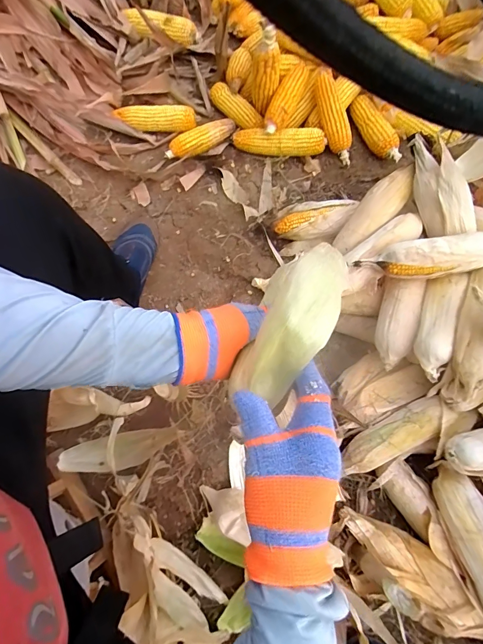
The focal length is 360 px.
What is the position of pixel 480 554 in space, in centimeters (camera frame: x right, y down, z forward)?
(34.2, 33.3, 51.0)

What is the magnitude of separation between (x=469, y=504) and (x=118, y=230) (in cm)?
81.2

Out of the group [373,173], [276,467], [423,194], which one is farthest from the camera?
[373,173]

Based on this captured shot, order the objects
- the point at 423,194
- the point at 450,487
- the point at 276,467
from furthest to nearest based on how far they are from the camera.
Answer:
the point at 423,194
the point at 450,487
the point at 276,467

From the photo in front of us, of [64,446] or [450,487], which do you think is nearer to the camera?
[450,487]

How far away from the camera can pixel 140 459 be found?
23.65 inches

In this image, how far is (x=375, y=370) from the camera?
2.189 ft

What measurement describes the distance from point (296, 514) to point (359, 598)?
455mm

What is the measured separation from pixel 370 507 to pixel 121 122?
959mm

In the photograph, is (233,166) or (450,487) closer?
(450,487)

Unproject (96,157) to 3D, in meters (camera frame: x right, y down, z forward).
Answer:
(-0.336, -0.383, 0.829)

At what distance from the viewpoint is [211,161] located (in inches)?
32.44

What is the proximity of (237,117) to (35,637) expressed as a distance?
94.4 centimetres

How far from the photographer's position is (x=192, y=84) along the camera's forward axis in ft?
2.96

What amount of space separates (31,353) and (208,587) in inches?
19.65

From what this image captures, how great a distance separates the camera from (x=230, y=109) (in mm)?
855

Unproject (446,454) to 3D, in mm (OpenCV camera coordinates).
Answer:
(317, 204, 551)

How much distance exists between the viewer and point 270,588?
21.2cm

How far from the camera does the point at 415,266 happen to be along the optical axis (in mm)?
587

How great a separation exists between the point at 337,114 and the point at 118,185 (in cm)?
51.2

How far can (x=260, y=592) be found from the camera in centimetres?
21.4

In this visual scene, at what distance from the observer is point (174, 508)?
0.58m

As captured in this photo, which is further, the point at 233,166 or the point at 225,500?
the point at 233,166
